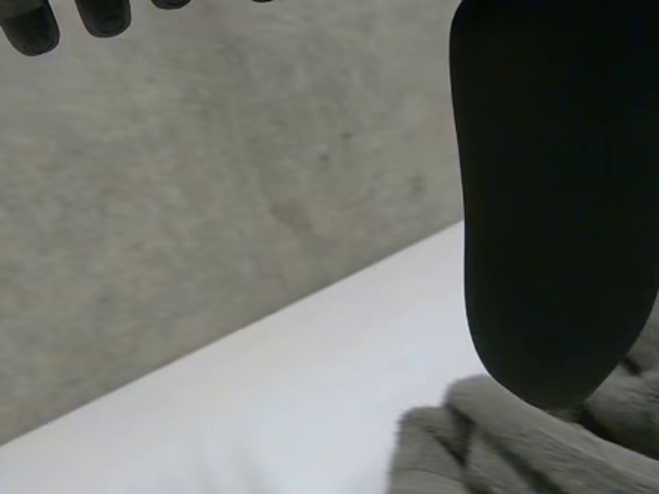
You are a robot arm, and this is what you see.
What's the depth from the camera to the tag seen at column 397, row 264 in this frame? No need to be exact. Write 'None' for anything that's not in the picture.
None

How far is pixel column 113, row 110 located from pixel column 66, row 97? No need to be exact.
The distance is about 5 cm.

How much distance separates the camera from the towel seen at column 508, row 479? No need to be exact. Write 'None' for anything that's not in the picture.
Close to 29 cm.

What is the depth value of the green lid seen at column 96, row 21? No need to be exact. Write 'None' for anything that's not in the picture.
None

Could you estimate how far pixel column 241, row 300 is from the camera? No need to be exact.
Pixel column 241, row 300 sits about 70 cm away.

